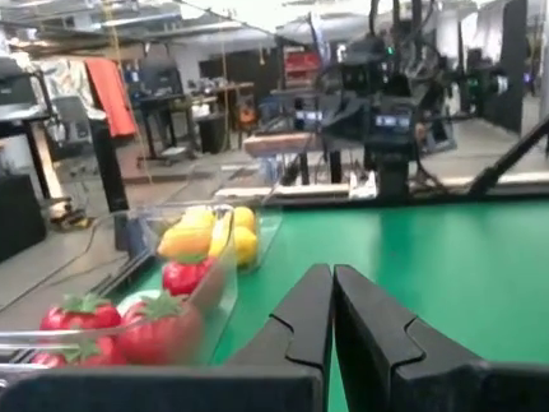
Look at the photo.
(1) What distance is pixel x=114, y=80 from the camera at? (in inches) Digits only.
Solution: 190.2
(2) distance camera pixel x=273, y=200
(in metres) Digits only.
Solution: 0.799
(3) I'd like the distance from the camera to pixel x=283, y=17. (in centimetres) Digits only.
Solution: 485.8
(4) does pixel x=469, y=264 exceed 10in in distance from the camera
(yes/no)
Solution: Yes.
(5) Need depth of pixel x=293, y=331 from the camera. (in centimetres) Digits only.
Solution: 6.8
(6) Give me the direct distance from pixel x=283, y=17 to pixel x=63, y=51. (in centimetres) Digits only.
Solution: 258.6
